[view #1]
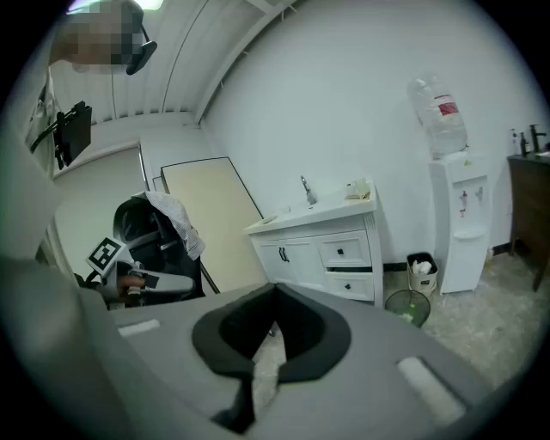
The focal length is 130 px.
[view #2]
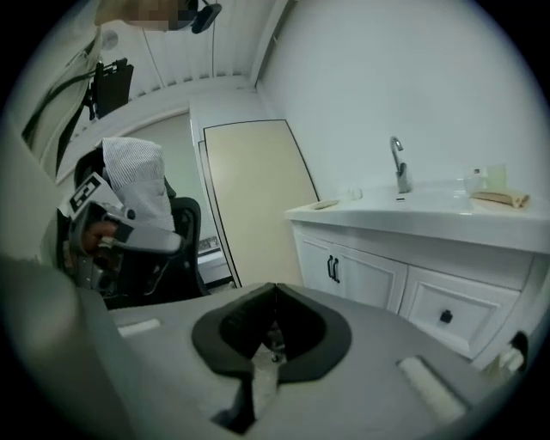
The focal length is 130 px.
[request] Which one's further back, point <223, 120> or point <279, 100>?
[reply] Point <223, 120>.
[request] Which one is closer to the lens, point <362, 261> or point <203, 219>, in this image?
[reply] Point <362, 261>.
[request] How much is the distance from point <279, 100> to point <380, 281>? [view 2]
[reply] About 189.3 cm.
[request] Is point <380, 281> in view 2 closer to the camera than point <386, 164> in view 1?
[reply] Yes.
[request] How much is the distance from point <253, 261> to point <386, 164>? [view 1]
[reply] About 149.4 cm.
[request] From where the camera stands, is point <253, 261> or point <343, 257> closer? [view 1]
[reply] Point <343, 257>.
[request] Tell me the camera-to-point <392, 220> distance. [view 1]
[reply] About 77.5 cm.
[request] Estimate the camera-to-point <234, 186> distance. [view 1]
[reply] About 160.3 cm.
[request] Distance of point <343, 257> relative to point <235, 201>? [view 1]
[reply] About 130.7 cm.
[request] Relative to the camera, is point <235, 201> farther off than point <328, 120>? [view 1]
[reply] Yes.
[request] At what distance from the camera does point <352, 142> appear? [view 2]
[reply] About 70.0 cm.
